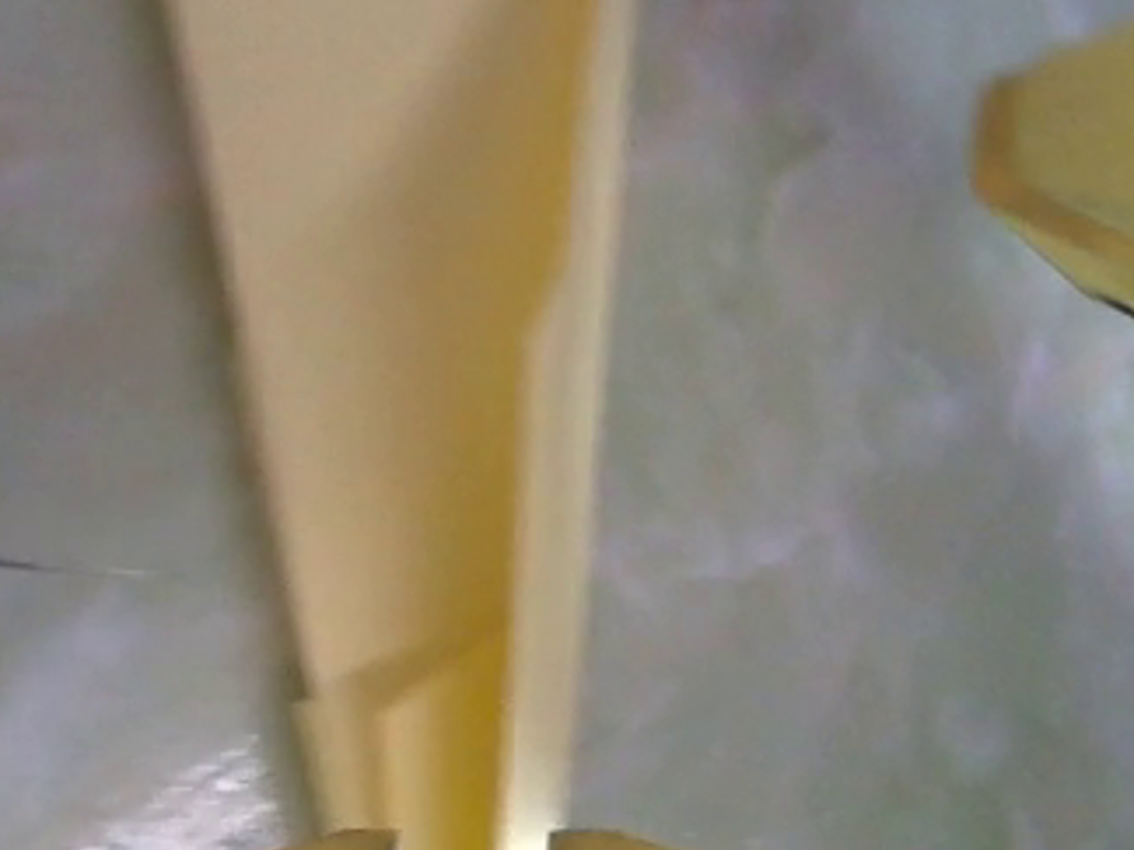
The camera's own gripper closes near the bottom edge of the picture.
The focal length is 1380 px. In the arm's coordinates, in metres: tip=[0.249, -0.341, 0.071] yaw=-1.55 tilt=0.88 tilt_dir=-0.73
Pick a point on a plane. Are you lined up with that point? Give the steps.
Plane: pixel (407, 211)
Where the gripper would land if it went straight down: (116, 711)
Offset right in the image ≈ 0.034 m
Offset up in the image ≈ 0.056 m
Image right, in the arm's axes = (cos(yaw), sin(yaw)) = (cos(-1.55), sin(-1.55)) = (0.021, -1.000)
Image up, in the arm's axes = (-sin(yaw), cos(yaw)) = (1.000, 0.021)
Move = offset right × image right + offset up × image up = 0.034 × (0.021, -1.000) + 0.056 × (1.000, 0.021) = (0.057, -0.033) m
Goal = tip + move = (0.249, -0.341) + (0.057, -0.033) = (0.306, -0.374) m
Distance to move = √(0.057² + (-0.033)²) = 0.066 m
Lined up (within 0.02 m)? 0.066 ≥ 0.02, so no
